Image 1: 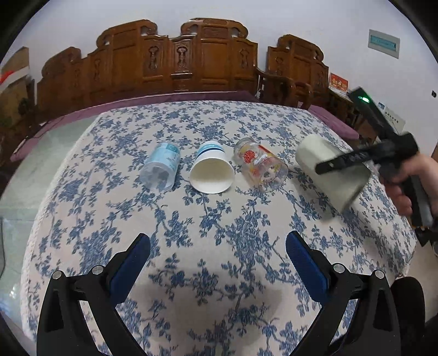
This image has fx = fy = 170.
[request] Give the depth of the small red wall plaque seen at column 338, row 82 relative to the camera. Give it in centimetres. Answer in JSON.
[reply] {"estimate_cm": 118.7}
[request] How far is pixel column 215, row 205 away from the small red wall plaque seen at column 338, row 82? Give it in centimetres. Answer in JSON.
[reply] {"estimate_cm": 194.6}
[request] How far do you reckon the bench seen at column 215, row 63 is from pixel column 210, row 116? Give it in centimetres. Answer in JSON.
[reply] {"estimate_cm": 88.1}
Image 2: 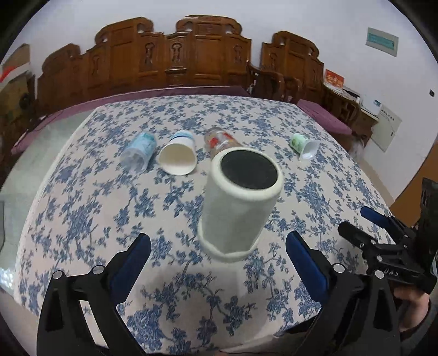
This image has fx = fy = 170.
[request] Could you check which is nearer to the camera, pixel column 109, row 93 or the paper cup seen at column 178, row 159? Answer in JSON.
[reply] {"estimate": "paper cup seen at column 178, row 159"}
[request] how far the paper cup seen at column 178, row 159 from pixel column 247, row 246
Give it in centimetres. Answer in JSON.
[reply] {"estimate_cm": 19.9}
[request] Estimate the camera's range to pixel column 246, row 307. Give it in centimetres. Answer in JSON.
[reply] {"estimate_cm": 17.3}
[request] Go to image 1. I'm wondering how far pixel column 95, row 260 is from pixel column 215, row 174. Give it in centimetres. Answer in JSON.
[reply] {"estimate_cm": 23.5}
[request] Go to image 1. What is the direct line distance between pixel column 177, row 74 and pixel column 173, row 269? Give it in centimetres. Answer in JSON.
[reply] {"estimate_cm": 129.6}
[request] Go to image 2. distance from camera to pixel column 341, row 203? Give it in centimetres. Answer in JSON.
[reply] {"estimate_cm": 31.3}
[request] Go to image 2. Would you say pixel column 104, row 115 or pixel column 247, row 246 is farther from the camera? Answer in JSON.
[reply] {"estimate": "pixel column 104, row 115"}
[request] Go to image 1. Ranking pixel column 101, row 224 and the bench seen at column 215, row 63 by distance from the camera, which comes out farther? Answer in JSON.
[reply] {"estimate": "bench seen at column 215, row 63"}
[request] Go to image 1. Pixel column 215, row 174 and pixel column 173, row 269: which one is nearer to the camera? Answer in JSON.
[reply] {"estimate": "pixel column 173, row 269"}
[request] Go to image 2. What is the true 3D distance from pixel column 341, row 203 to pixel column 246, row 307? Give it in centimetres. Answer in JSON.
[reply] {"estimate_cm": 30.5}
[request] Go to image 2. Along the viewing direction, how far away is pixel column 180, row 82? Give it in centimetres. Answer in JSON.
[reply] {"estimate_cm": 111.7}
